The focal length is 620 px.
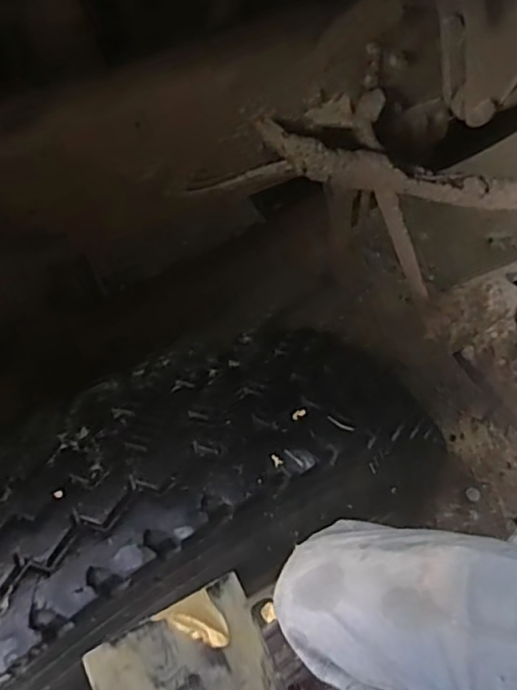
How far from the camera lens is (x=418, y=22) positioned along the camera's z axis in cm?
101.3

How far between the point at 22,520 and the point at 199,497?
0.17 m

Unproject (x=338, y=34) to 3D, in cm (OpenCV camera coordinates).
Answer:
(11.9, -46.3, 92.8)

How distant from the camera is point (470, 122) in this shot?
1037mm

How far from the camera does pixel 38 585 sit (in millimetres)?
592

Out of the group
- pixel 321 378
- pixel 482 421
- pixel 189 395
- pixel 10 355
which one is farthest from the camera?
pixel 482 421

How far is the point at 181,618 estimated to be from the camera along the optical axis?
373 mm

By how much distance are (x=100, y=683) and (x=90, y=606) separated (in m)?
0.33

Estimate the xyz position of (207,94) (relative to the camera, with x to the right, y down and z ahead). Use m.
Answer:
(-0.080, -0.394, 0.985)

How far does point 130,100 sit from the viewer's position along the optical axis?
96.0cm

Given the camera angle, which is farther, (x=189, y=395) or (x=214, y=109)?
(x=214, y=109)

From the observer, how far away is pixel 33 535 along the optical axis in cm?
61.1

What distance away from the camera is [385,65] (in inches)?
41.33

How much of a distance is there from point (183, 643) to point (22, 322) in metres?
0.77

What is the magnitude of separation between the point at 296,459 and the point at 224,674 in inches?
12.85

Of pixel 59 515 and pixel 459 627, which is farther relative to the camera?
pixel 59 515

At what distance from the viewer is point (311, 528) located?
2.379 ft

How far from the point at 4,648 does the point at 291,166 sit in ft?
2.64

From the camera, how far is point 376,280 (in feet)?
6.60

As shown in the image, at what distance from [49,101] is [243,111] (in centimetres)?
29.9

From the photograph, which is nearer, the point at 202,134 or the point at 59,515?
the point at 59,515

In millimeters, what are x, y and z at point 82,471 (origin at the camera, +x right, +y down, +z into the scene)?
(-181, 130, 644)

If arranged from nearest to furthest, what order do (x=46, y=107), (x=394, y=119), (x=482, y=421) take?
(x=46, y=107) < (x=394, y=119) < (x=482, y=421)
